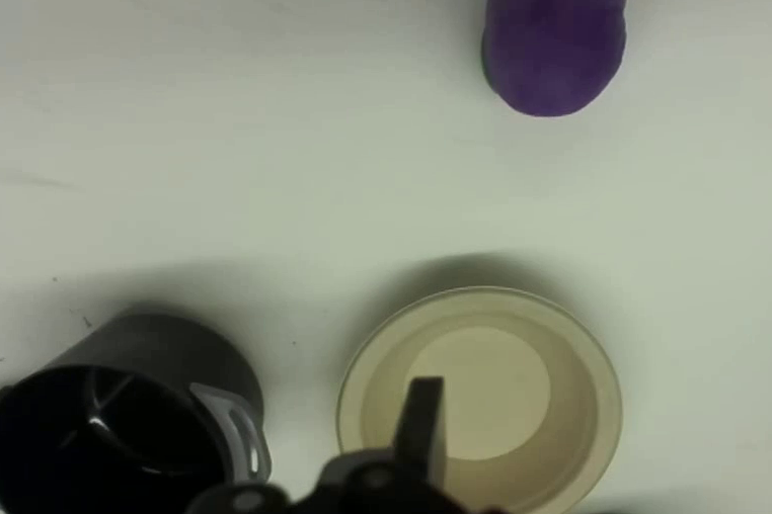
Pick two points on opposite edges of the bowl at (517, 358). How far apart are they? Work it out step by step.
True size ≈ 16.0 cm
Opposite edges: (367, 339), (613, 453)
Size in the image = √((613 − 367)² + (453 − 339)²) = 271 px
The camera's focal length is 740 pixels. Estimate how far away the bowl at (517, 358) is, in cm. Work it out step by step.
Depth = focal length × true size / size in the image = 740 × 16.0 / 271 = 43.7 cm
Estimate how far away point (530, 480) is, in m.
0.456
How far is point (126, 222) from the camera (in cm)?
39.1
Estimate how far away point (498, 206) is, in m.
0.406
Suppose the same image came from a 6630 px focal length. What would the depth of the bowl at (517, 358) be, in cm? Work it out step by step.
Depth = focal length × true size / size in the image = 6630 × 16.0 / 271 = 391.4 cm
